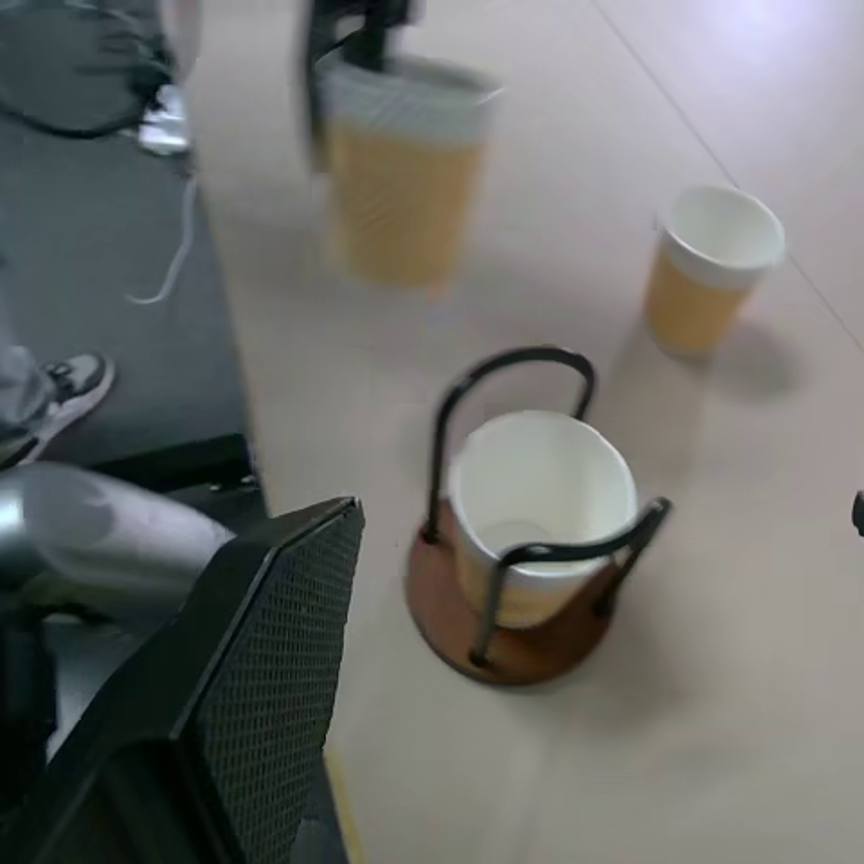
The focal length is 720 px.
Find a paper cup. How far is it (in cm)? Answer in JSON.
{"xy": [724, 238], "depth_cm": 44.5}
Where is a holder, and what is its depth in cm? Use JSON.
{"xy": [488, 652], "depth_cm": 33.3}
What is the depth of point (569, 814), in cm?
30.7
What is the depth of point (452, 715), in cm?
32.0
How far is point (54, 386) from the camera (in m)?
1.15
